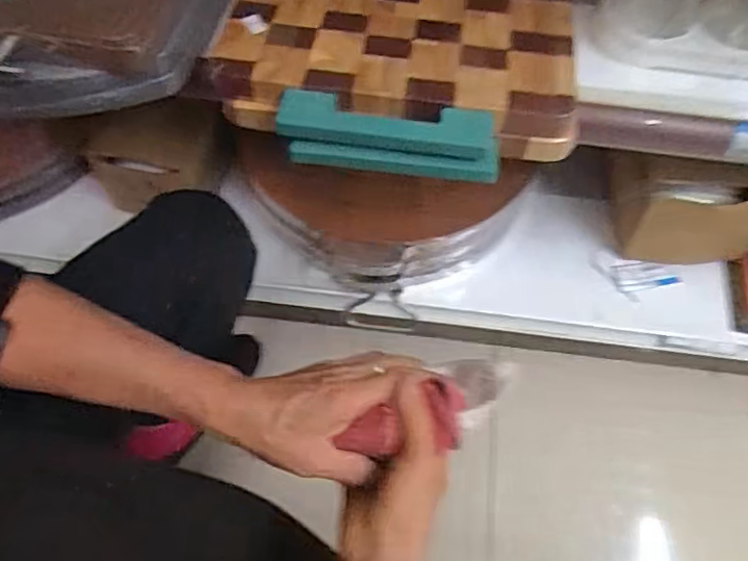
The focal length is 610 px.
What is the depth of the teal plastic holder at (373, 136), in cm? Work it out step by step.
Edges: (274, 123), (498, 150)
True size ~ 17.5 cm
Size in pixels = sqrt((498 - 274)**2 + (150 - 123)**2) = 226 px
Distance = focal length * true size / size in pixels = 610 * 17.5 / 226 = 47.2 cm
